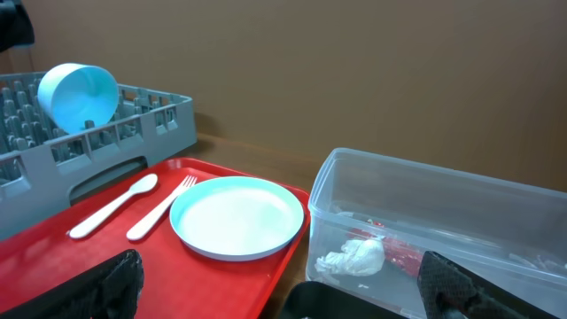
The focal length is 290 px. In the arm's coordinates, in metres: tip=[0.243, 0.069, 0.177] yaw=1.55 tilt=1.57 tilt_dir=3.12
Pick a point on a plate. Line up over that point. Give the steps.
Plate: at (236, 213)
Spot straight below the gripper: below the picture
Gap right in the picture ≈ -0.050 m
Gap up in the picture ≈ 0.275 m
Picture right, in the arm's axes = (cos(yaw), sin(yaw)) = (cos(1.55), sin(1.55)) = (0.021, 1.000)
Picture up, in the arm's axes = (-sin(yaw), cos(yaw)) = (-1.000, 0.021)
Move = gap right × picture right + gap up × picture up = -0.050 × (0.021, 1.000) + 0.275 × (-1.000, 0.021) = (-0.276, -0.044) m
Goal = tip + move = (0.243, 0.069) + (-0.276, -0.044) = (-0.033, 0.025) m
Distance to move = √((-0.276)² + (-0.044)²) = 0.279 m
Lined up to begin with (within 0.02 m)? 0.279 ≥ 0.02, so no
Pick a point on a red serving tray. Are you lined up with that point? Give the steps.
Red serving tray: at (198, 287)
Spot straight below the gripper: below the picture
Gap right in the picture ≈ -0.071 m
Gap up in the picture ≈ 0.146 m
Picture right, in the arm's axes = (cos(yaw), sin(yaw)) = (cos(1.55), sin(1.55)) = (0.021, 1.000)
Picture up, in the arm's axes = (-sin(yaw), cos(yaw)) = (-1.000, 0.021)
Move = gap right × picture right + gap up × picture up = -0.071 × (0.021, 1.000) + 0.146 × (-1.000, 0.021) = (-0.147, -0.068) m
Goal = tip + move = (0.243, 0.069) + (-0.147, -0.068) = (0.096, 0.001) m
Distance to move = √((-0.147)² + (-0.068)²) = 0.162 m
Lined up (within 0.02 m)? 0.162 ≥ 0.02, so no
